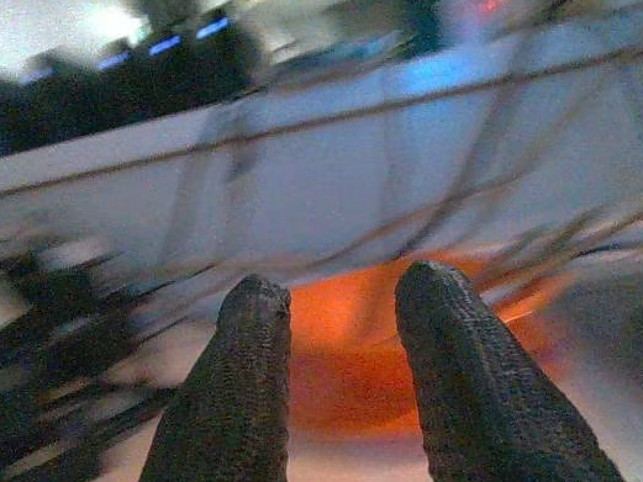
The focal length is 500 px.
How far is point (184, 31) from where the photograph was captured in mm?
552

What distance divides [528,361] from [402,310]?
0.04 metres

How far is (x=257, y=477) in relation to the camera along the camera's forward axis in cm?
6.0

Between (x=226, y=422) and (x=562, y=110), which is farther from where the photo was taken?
(x=562, y=110)

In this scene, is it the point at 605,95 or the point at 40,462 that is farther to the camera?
the point at 605,95

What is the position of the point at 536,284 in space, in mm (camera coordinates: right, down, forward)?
(130, 26, 303)

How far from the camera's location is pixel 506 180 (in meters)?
0.48

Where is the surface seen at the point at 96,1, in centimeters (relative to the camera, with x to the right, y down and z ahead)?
(-43.9, -46.8, 97.4)

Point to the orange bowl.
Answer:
(354, 359)

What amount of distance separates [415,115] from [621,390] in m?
0.30

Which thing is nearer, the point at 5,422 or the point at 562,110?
the point at 5,422

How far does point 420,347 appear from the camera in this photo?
0.09 meters

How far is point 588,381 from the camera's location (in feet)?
0.97

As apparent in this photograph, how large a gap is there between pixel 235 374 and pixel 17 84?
2.157 feet

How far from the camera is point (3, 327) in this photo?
422 mm

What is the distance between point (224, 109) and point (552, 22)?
0.31m

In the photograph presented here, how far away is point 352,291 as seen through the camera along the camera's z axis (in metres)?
0.40

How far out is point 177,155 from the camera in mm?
522
